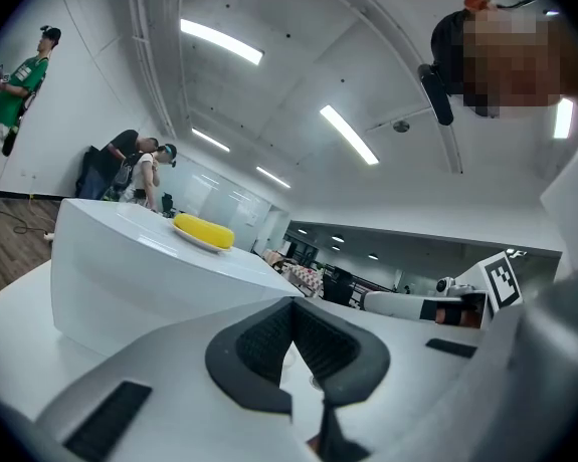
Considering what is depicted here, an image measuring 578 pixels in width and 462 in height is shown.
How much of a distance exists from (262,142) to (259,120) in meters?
0.979

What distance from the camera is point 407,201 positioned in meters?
2.666

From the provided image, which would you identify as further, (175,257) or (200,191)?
(200,191)

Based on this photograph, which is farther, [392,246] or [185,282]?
[392,246]

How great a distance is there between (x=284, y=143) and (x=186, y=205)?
3.735m

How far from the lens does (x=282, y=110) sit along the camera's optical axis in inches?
112.15

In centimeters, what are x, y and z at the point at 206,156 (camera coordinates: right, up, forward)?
(-289.9, 260.4, 461.8)

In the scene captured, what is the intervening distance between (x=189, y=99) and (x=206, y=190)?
2967 millimetres

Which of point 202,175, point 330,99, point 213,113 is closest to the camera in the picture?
point 330,99

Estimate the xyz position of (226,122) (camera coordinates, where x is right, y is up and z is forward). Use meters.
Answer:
(-1.913, 3.306, 3.824)

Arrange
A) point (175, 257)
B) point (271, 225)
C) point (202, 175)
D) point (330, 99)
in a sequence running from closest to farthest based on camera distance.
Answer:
1. point (175, 257)
2. point (330, 99)
3. point (202, 175)
4. point (271, 225)

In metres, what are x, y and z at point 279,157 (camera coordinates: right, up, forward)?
(-0.309, 2.480, 4.772)

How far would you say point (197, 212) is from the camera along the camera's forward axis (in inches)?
182.81

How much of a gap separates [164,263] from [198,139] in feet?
20.057

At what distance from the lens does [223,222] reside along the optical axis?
505.8 centimetres

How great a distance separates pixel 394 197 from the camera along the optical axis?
2.929m

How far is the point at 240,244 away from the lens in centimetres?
536.2

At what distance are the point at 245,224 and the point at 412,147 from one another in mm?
5270

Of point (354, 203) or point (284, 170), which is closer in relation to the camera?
point (354, 203)

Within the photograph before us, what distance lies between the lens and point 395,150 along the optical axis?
8.261 feet

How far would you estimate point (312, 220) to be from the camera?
4.911m

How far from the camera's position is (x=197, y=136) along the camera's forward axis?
171.63 inches

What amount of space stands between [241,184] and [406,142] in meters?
4.972
